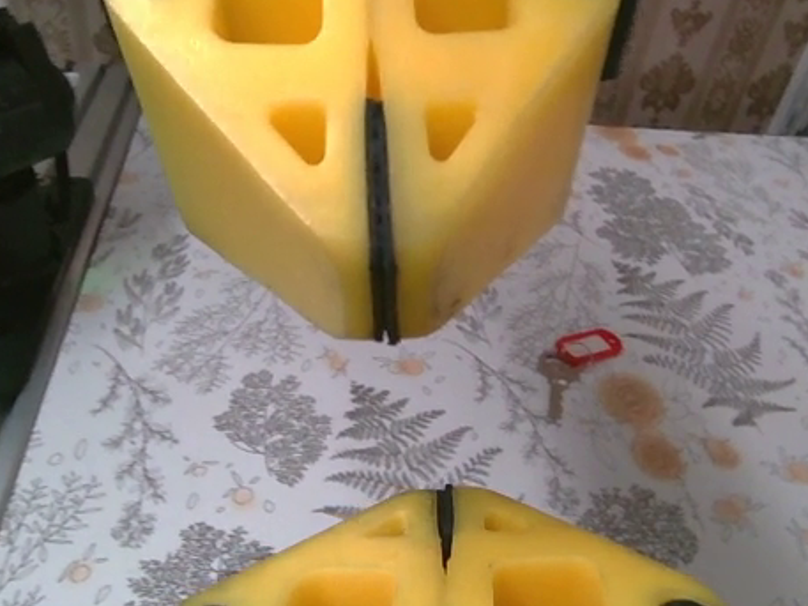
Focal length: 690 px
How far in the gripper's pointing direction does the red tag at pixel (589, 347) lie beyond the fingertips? 30.2 cm
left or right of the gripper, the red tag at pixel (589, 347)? right
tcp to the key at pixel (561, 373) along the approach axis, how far 27.9 cm
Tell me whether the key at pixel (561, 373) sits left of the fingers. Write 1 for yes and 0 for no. 0
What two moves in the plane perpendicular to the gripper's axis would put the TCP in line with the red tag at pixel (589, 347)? right 9.9 cm, then down 16.1 cm
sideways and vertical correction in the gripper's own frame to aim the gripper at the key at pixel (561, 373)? right 7.7 cm, then down 16.5 cm
